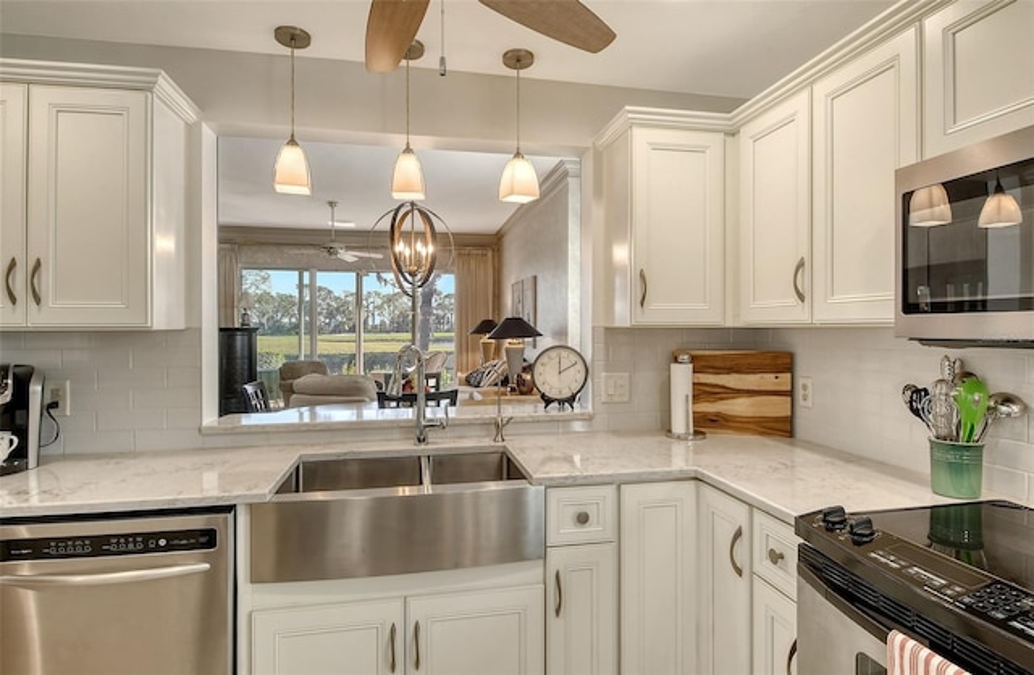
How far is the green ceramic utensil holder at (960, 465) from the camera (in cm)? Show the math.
Opposite edges: (957, 442), (957, 499)
Physical size ≈ 14.6 cm
Size in pixels = 499 − 442 = 57 px
Focal length ≈ 560 px
Distance from the camera = focal length × physical size / size in pixels = 560 × 14.6 / 57 = 143.4 cm
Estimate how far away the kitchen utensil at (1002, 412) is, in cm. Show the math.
Opposite edges: (987, 389), (977, 441)
Physical size ≈ 13.6 cm
Size in pixels = √((987 − 977)² + (441 − 389)²) = 53 px
Distance from the camera = focal length × physical size / size in pixels = 560 × 13.6 / 53 = 143.7 cm
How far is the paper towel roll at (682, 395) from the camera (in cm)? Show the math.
Opposite edges: (681, 361), (681, 437)
Physical size ≈ 29.5 cm
Size in pixels = 437 − 361 = 76 px
Distance from the camera = focal length × physical size / size in pixels = 560 × 29.5 / 76 = 217.4 cm
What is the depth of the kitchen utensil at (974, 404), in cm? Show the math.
Opposite edges: (971, 374), (971, 442)
Physical size ≈ 17.4 cm
Size in pixels = 442 − 374 = 68 px
Distance from the camera = focal length × physical size / size in pixels = 560 × 17.4 / 68 = 143.3 cm
